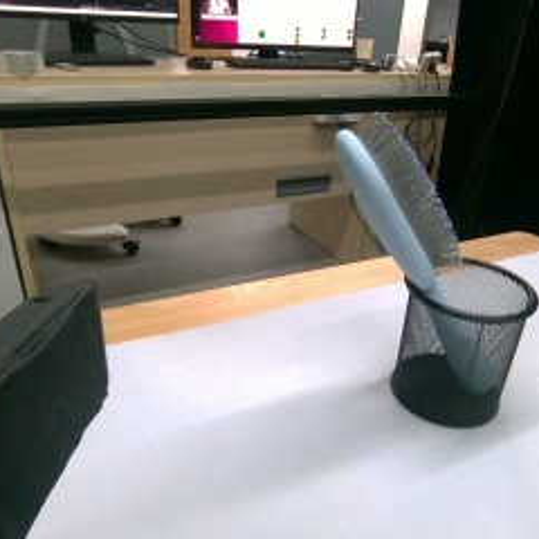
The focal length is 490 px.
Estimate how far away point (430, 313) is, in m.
0.325
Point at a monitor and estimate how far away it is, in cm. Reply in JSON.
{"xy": [270, 28], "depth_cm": 169.9}
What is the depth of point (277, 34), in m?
1.718
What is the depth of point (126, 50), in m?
1.732
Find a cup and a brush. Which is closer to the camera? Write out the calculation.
Cup: pixel (459, 331), depth ≈ 31.8 cm
Brush: pixel (389, 183), depth ≈ 28.3 cm
Depths: 28.3 < 31.8
Answer: brush
